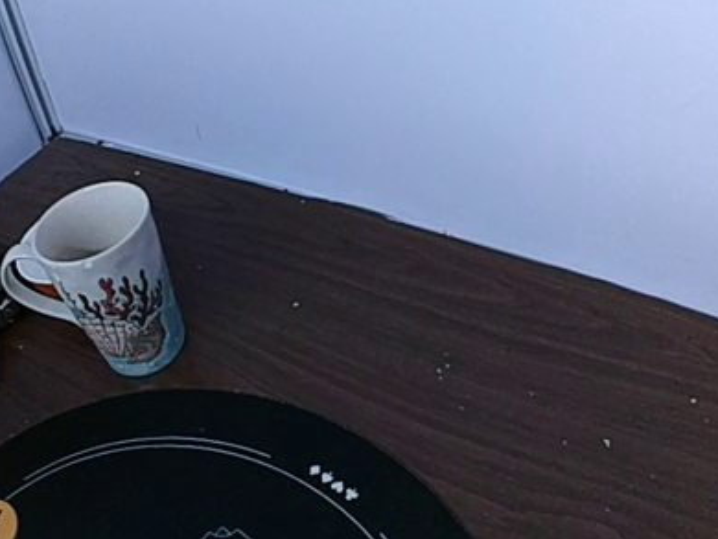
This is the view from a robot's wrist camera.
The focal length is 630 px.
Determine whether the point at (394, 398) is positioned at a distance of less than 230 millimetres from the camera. no
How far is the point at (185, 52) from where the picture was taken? approx. 62.1 centimetres
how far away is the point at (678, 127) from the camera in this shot approx. 41.7 centimetres
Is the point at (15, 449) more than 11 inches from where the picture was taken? yes
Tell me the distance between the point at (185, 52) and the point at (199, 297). approx. 26.7 centimetres
